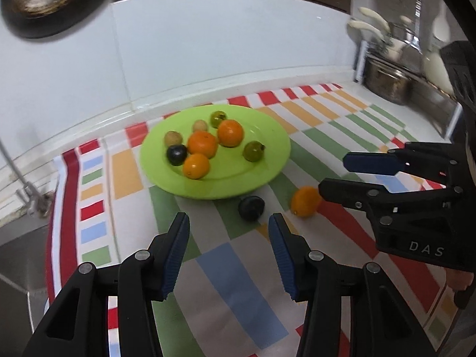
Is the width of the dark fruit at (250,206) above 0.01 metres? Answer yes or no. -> yes
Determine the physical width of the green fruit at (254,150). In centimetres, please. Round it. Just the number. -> 3
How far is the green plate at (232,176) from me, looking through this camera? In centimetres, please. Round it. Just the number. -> 25
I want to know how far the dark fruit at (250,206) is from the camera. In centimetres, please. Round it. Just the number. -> 20
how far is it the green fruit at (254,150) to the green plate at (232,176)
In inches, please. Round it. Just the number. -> 2
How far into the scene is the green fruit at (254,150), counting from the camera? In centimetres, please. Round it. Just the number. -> 26
